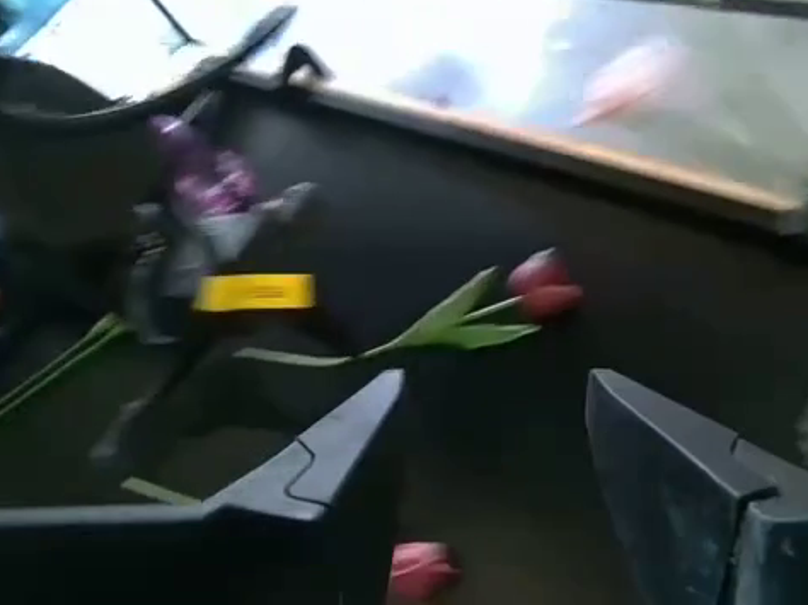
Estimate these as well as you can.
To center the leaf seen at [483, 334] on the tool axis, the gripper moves 11 mm right and 135 mm down.
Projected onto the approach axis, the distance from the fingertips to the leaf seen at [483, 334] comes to 328 mm.
